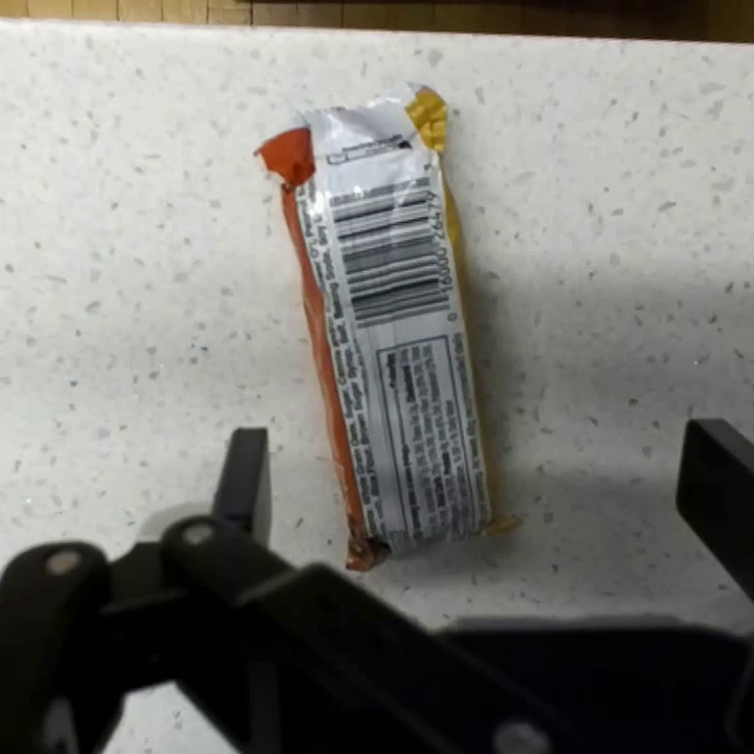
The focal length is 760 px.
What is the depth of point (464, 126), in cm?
19.7
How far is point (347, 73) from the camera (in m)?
0.194
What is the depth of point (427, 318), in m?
0.185
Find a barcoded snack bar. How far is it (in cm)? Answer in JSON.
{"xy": [369, 211], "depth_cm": 18.0}
